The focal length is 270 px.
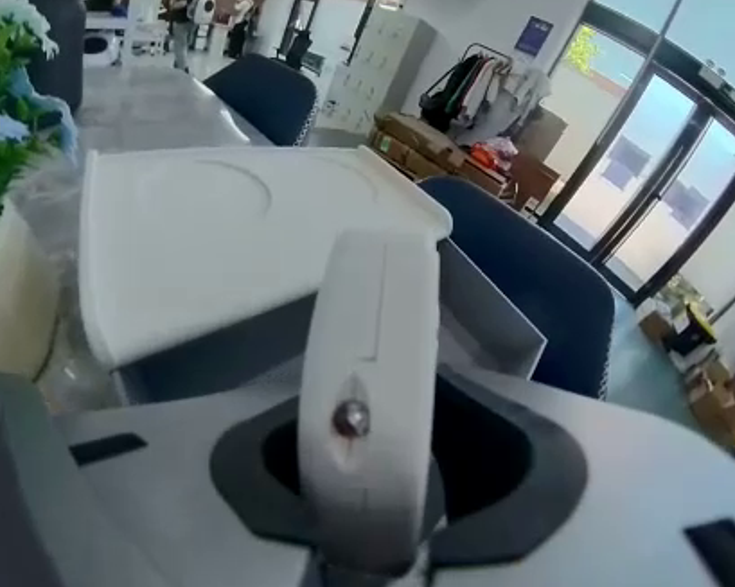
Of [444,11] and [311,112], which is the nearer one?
[311,112]

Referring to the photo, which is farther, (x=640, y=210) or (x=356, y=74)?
(x=356, y=74)

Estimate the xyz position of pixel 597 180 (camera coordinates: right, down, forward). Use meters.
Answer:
(2.843, -1.271, 2.437)

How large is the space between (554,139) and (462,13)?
82.34 inches

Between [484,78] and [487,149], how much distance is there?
100.8 centimetres

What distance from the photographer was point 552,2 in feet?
4.824

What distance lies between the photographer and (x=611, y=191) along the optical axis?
236.6cm

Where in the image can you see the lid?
[225,248]

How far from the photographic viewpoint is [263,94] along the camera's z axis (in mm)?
435

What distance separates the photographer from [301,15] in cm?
372.4

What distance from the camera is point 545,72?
78.91 inches

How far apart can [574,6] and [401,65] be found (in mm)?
2306

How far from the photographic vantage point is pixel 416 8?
246.6 cm

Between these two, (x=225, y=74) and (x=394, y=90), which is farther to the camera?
(x=394, y=90)

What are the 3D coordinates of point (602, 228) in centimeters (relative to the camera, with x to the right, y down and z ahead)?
(298.0, -68.1, 262.9)

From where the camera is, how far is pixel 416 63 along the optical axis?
9.257 ft

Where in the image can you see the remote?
[369, 363]

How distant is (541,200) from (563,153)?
0.898 metres

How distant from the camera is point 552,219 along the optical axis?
118.79 inches
